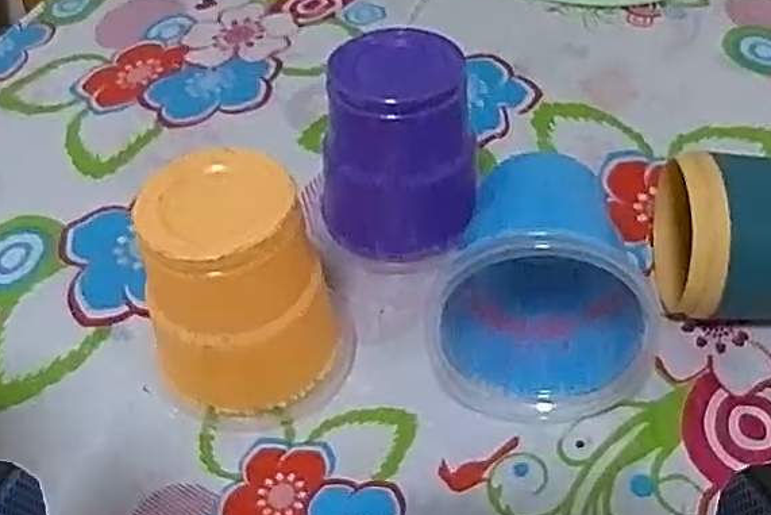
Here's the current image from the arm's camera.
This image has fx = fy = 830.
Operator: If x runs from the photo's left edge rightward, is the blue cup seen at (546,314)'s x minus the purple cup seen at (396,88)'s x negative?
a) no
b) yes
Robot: a
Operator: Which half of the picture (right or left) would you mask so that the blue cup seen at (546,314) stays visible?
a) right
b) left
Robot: b
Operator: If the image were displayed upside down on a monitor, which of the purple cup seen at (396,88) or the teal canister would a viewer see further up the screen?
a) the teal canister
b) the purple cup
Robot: a
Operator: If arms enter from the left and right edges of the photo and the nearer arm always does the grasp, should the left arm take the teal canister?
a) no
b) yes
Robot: a
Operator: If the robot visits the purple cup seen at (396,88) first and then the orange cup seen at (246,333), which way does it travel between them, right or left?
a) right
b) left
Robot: b
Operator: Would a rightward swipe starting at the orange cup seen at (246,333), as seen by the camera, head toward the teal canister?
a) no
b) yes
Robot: b
